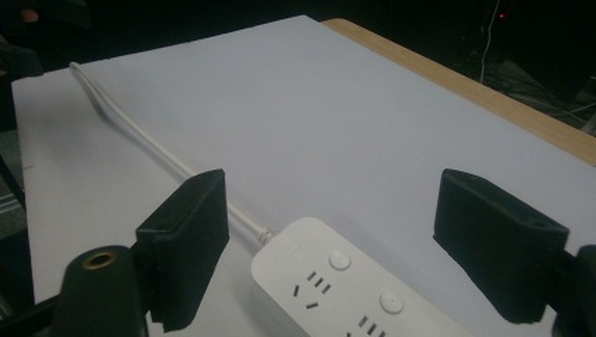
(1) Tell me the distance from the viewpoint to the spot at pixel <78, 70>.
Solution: 43.2 cm.
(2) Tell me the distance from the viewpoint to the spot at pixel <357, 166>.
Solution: 32.6 cm.
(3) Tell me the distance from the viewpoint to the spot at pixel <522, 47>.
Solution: 174.4 cm.
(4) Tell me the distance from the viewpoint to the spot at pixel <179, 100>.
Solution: 40.1 cm.
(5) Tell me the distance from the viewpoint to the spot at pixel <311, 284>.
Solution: 20.1 cm.
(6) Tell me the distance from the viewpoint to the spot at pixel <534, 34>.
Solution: 166.5 cm.
